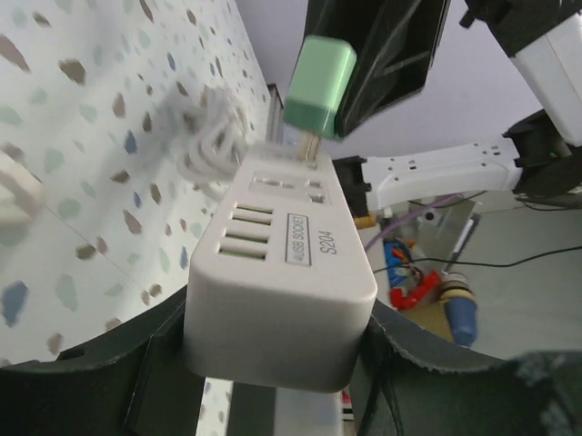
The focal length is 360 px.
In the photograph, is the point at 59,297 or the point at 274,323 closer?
the point at 274,323

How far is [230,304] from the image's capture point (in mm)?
80

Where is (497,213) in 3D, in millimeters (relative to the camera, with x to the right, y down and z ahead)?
(1715, -67, 3001)

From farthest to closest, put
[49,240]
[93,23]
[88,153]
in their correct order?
[93,23] > [88,153] > [49,240]

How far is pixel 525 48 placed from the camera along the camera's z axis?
295 mm

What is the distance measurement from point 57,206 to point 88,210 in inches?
0.84

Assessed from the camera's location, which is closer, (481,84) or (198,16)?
(198,16)

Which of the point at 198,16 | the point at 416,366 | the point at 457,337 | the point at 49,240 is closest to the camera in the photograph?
the point at 416,366

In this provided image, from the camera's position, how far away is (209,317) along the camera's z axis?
82mm

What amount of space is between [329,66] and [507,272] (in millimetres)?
3107

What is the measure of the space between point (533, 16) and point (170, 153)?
1.000ft

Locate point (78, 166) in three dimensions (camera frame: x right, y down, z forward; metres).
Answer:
(-0.129, -0.032, 0.207)

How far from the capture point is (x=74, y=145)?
0.206 meters

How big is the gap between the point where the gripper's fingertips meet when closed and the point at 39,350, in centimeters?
12.2

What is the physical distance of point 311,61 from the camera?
0.182 m

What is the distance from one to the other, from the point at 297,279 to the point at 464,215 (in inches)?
32.80

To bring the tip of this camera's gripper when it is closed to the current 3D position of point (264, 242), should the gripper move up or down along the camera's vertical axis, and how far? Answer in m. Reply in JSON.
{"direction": "up", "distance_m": 0.018}

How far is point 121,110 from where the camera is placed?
25.2 centimetres

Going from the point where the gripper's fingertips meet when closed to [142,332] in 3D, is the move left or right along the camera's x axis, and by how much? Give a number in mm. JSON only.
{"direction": "left", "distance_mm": 29}

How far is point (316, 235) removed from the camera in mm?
105

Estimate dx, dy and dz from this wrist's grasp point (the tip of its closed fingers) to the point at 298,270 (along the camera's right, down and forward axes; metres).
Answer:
(0.009, -0.012, -0.062)

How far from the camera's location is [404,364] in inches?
2.58

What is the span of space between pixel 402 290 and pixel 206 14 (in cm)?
256.1

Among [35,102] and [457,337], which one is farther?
[457,337]

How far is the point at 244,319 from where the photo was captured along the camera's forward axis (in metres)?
0.081

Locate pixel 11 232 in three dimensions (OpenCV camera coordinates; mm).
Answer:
(-133, 6, 163)

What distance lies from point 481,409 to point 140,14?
13.96 inches
